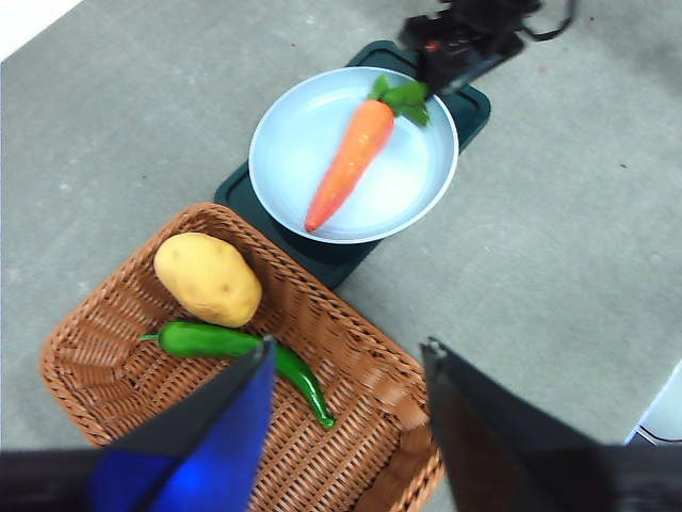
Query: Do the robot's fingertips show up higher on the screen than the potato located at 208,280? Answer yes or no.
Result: no
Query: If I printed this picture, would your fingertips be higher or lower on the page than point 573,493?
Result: higher
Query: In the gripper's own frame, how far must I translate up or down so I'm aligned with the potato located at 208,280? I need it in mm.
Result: down by 78 millimeters
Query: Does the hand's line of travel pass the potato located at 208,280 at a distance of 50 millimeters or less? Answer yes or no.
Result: no
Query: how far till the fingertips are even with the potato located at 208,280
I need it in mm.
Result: 233 millimeters
